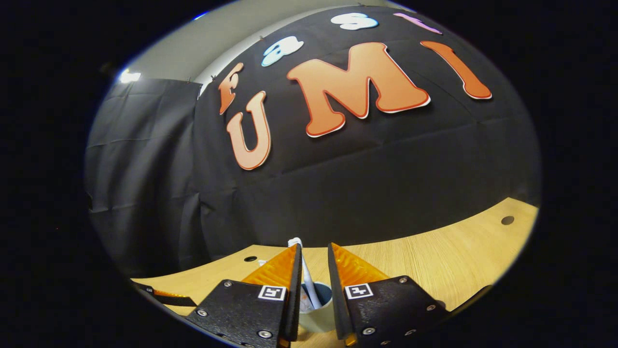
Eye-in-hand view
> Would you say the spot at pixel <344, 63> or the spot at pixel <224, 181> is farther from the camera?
the spot at pixel <224, 181>
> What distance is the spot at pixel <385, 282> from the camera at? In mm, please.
61 mm
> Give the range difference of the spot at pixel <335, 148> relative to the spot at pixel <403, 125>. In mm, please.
110 mm
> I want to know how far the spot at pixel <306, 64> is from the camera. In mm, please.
409 mm
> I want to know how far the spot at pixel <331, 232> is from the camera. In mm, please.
505 mm
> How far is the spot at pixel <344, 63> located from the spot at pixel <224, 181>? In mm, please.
840 mm
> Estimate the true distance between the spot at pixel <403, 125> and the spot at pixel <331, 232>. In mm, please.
441 mm
